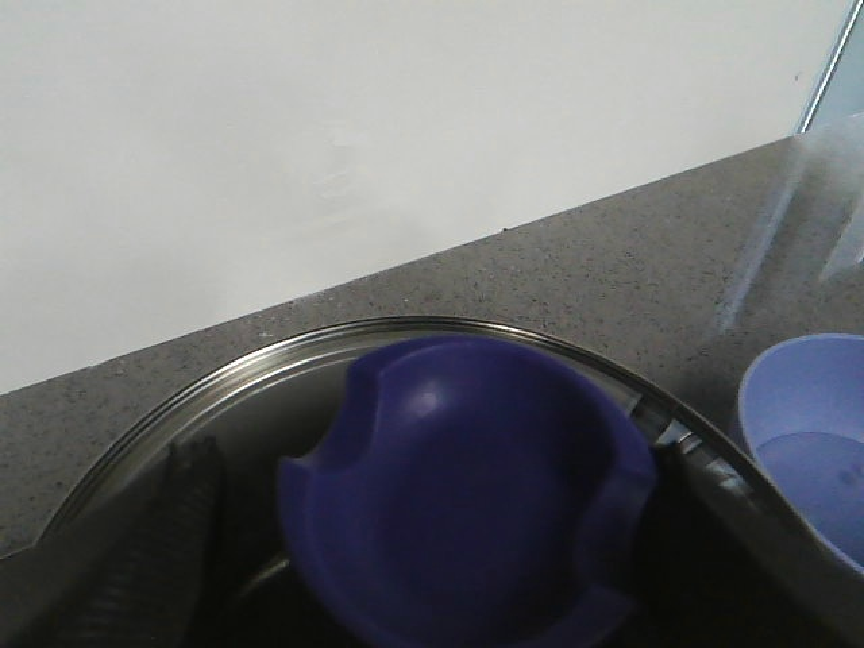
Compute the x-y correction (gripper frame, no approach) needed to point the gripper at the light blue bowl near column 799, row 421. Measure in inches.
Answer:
right by 7.4, down by 4.1
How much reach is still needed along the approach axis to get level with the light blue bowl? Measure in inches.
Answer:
7.6
